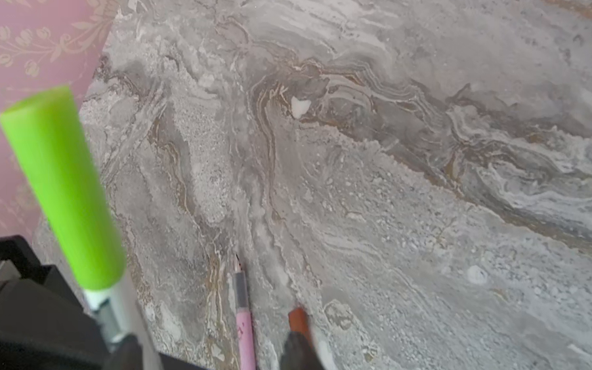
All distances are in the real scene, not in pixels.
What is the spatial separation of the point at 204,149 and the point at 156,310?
6.05 inches

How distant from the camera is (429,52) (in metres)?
0.35

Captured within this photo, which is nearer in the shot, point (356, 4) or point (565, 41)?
point (565, 41)

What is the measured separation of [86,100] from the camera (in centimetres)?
59.2

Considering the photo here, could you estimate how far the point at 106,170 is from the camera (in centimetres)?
53.0

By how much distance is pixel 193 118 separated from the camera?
46.7 cm

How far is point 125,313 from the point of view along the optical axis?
95 mm

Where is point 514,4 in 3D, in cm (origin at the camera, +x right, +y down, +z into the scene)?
(14.5, -11.7, 32.3)

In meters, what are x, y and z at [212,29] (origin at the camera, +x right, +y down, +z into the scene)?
(-0.095, -0.166, 0.481)

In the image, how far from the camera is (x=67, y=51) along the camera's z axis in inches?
24.68

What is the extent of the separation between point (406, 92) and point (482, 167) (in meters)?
0.07

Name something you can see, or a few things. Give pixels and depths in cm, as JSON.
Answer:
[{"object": "bright green pen cap", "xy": [66, 185], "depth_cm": 7.2}]

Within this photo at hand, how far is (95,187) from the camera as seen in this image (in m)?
0.08

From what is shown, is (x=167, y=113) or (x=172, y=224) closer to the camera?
(x=172, y=224)

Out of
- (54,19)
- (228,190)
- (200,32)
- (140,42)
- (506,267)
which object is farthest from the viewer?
(54,19)

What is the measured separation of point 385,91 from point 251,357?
21.8cm

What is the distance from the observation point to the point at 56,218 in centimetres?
7.6

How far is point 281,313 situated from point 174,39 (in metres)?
0.33
